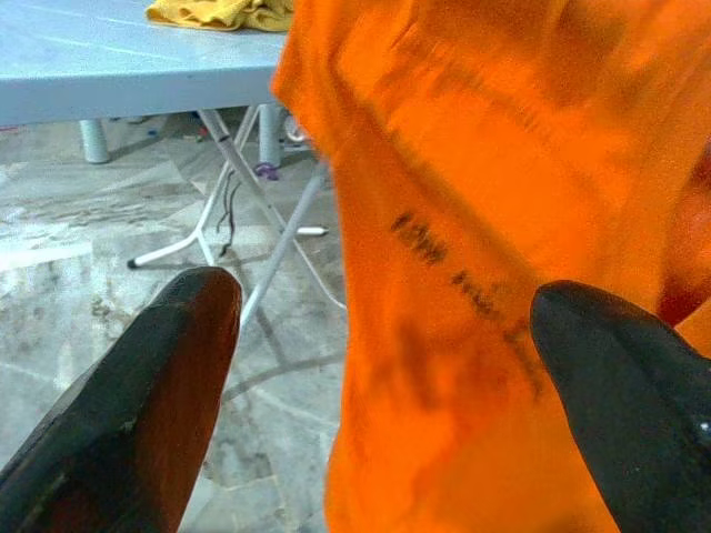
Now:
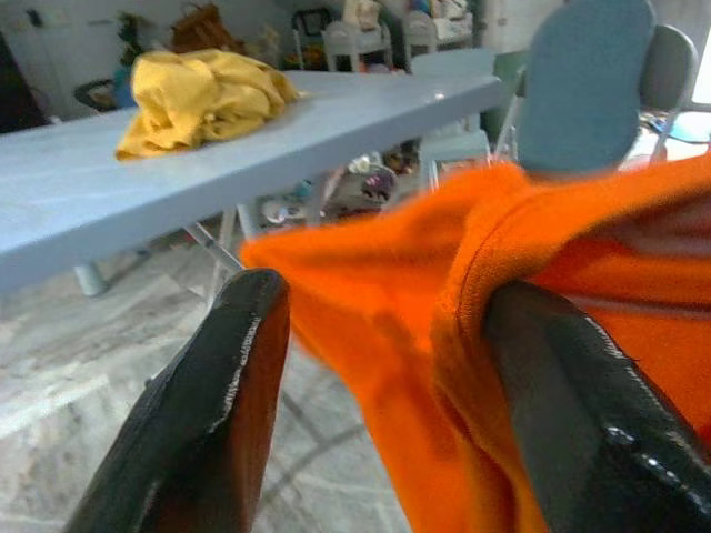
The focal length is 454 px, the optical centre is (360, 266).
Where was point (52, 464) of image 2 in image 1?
[21, 314]
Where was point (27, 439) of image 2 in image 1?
[1, 284]
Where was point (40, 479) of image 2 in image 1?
[8, 324]
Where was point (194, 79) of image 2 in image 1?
out of view
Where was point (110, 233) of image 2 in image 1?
[124, 94]
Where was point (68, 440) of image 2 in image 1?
[41, 295]
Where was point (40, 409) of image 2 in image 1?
[20, 259]
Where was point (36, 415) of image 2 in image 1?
[14, 264]
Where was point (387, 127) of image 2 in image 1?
hidden
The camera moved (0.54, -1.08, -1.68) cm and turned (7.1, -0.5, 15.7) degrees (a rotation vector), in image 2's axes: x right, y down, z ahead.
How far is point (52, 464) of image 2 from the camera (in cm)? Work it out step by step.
Same point in image 1: (21, 314)
Lens distortion: small
Corrected for the turn = (21, 314) rotated by (-7.1, 0.5, -15.7) degrees = (50, 464)
Disparity in x = 50 − 52 = -2 px, too small to triangulate
Estimated depth ≈ 109.6 cm
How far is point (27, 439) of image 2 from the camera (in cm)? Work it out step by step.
Same point in image 1: (1, 284)
Lens distortion: small
Corrected for the turn = (1, 284) rotated by (-7.1, 0.5, -15.7) degrees = (24, 438)
Disparity in x = 24 − 27 = -3 px, too small to triangulate
Estimated depth ≈ 117.9 cm
